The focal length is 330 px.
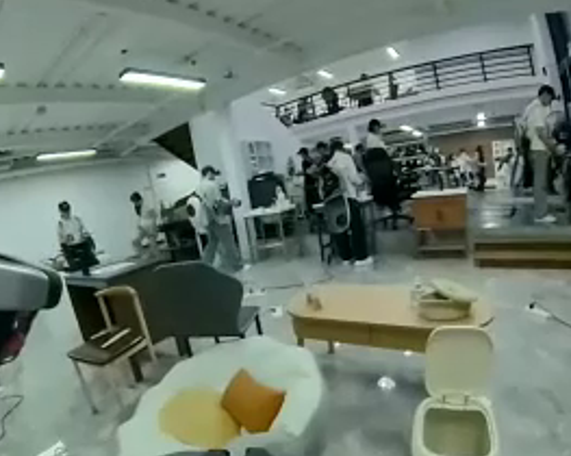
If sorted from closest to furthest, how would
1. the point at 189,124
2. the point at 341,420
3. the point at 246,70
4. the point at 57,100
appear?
the point at 341,420
the point at 57,100
the point at 246,70
the point at 189,124

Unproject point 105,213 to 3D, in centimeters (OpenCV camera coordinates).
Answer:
(-308.3, -33.3, 517.6)

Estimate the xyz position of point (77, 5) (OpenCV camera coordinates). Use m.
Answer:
(-1.414, -1.695, 1.928)

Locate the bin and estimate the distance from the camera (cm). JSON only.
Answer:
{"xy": [459, 426], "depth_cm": 83.4}

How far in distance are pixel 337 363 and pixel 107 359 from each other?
1.311 meters

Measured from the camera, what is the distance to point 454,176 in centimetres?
530.1

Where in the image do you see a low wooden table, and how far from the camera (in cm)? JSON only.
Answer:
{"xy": [389, 320], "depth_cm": 134.4}

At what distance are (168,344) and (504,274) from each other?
3.163m

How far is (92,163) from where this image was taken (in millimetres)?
5134

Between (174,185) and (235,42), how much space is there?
3291 mm

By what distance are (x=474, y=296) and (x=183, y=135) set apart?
5433mm

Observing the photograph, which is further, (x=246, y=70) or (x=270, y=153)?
(x=270, y=153)

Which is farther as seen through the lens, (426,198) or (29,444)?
(426,198)

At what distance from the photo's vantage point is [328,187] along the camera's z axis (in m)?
4.079

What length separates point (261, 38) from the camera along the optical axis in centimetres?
366.8

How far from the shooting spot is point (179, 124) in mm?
5427

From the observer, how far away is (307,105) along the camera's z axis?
5.783 meters

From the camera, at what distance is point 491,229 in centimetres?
370.8

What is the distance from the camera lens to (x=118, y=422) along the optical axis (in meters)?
1.422
